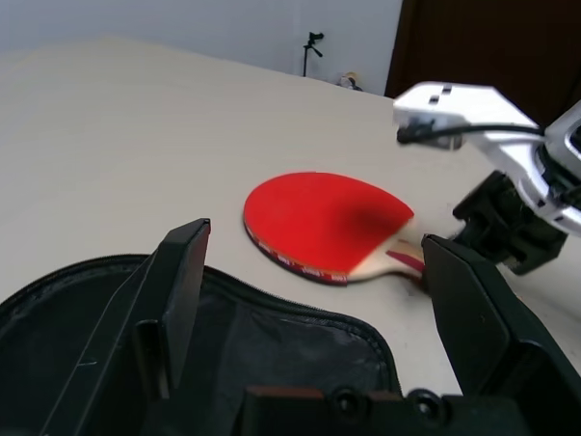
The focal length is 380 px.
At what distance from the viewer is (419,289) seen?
31.4 cm

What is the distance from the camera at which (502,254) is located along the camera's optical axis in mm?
273

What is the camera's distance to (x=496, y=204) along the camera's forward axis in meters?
0.264

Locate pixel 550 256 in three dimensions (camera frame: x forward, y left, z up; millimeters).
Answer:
(260, -177, -26)

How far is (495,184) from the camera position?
26.4cm

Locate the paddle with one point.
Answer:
[314, 220]

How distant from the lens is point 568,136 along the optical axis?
22.4 centimetres

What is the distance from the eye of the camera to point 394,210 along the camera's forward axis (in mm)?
387

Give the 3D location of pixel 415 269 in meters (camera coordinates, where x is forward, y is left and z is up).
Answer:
(0.325, -0.107, -0.044)

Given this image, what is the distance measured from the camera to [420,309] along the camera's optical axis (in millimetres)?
299

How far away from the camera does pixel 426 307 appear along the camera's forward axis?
0.988ft
